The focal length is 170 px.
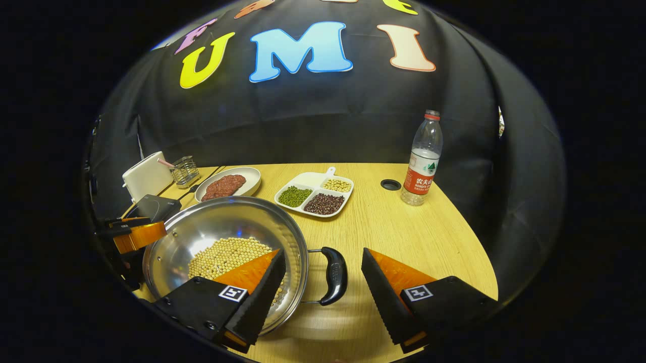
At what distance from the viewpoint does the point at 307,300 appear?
164mm

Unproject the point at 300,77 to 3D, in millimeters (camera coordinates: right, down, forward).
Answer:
(-78, -400, 417)

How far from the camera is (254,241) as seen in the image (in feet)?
0.799

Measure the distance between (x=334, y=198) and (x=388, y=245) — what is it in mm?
163

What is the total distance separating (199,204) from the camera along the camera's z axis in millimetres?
239

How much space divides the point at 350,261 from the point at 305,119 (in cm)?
48.7

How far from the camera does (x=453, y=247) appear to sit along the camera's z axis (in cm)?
20.4

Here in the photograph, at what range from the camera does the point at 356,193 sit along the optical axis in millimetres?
388

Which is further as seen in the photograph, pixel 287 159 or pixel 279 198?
pixel 287 159

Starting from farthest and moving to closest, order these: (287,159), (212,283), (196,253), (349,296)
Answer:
(287,159), (196,253), (349,296), (212,283)

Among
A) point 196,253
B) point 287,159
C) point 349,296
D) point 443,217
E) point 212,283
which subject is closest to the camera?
point 212,283

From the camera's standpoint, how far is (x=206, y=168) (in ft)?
1.977

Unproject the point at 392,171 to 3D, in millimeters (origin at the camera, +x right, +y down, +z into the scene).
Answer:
(220, -50, 487)

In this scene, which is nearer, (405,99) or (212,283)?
(212,283)

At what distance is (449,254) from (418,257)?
0.066m

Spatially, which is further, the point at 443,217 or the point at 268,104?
the point at 268,104

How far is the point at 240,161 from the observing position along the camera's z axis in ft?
2.012

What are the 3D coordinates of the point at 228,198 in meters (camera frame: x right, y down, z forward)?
(-0.174, 0.028, 0.258)

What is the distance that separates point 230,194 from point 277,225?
254 mm

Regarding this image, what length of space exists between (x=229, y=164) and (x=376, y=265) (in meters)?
0.716

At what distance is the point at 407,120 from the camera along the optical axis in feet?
1.505

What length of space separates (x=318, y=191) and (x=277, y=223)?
0.573 feet

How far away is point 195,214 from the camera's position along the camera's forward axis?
23.1 centimetres
